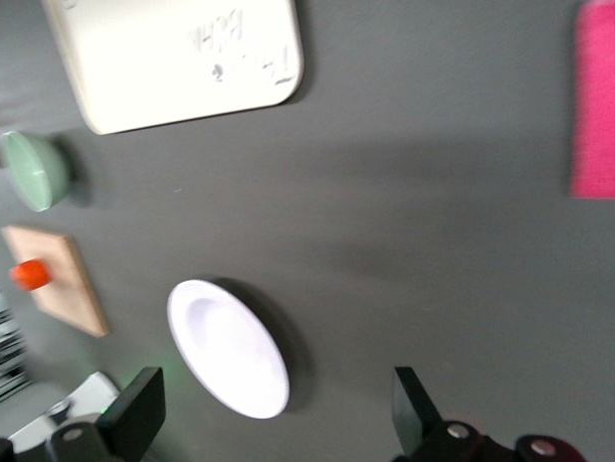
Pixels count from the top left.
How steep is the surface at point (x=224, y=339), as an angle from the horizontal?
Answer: 3 degrees
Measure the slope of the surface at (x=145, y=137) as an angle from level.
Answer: 0 degrees
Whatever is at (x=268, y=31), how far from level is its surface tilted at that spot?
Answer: 2 degrees
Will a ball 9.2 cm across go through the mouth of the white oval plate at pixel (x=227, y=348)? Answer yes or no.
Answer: yes
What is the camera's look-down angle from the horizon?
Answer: 48 degrees
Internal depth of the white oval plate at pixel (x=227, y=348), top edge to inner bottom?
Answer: 2.9 cm
